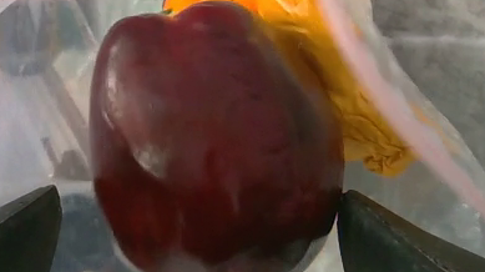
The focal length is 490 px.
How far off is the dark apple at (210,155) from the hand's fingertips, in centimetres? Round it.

The gap is 4 cm.

